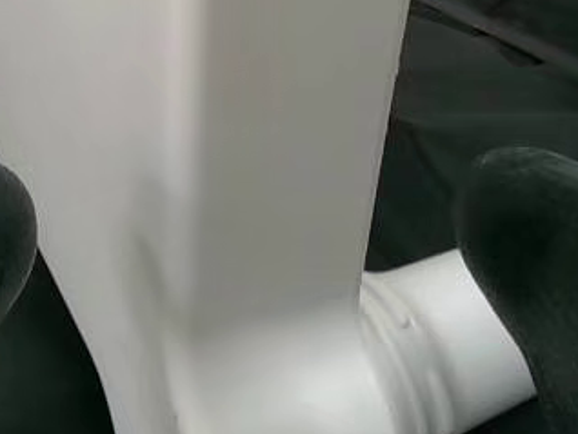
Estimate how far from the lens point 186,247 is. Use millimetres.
117 millimetres.
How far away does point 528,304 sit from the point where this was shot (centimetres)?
9.2 centimetres.
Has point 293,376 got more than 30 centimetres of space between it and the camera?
No.
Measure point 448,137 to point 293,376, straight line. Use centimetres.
17.1 centimetres.
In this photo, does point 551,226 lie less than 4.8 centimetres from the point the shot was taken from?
No.
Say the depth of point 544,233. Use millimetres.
88 millimetres.
